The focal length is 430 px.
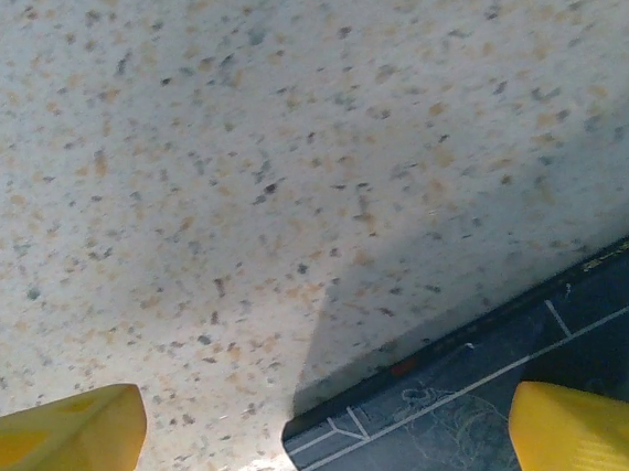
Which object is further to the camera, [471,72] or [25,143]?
[25,143]

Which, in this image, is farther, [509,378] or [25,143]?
[25,143]

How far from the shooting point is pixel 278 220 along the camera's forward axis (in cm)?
10.3

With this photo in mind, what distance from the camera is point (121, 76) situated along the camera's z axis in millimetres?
104

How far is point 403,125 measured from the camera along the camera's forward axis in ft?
0.31

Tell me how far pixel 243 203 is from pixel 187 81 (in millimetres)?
31

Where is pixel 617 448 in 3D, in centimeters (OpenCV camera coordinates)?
(4.5, 3.1, 6.2)

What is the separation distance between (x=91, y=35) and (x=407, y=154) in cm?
8.0

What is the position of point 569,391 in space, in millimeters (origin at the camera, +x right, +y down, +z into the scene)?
(50, 30, 82)

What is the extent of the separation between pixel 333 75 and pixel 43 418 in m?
0.09

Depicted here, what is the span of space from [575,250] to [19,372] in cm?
15.1

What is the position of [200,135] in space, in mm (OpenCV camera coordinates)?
(-27, -24, 103)

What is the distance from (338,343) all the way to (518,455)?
0.05 m

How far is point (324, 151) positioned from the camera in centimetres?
9.8

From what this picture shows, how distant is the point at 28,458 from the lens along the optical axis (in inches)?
2.45

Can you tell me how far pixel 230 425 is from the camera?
0.378ft

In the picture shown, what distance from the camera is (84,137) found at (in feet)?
0.35

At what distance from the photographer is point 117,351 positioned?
11.7cm

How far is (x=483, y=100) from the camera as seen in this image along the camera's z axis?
90mm

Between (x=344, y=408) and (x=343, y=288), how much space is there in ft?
0.09
